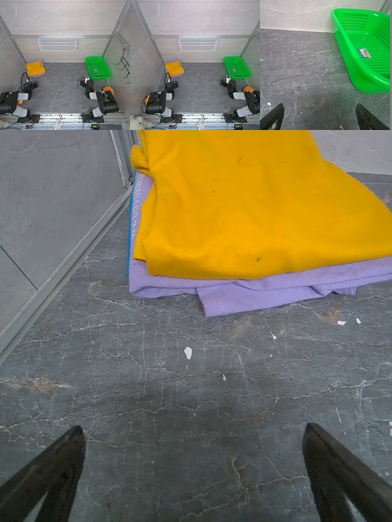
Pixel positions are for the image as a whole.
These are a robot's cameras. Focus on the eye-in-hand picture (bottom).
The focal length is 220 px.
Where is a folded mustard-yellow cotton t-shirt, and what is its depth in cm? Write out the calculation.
Location: (254, 205)
Opposite edges: (142, 205), (384, 205)
Apparent span = 384 − 142 = 242 px
Real span ≈ 20.3 cm
Depth = focal length × real span / apparent span = 220 × 20.3 / 242 = 18.5 cm
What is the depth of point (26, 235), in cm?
26.5
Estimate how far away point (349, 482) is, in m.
0.07
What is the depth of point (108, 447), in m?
0.14
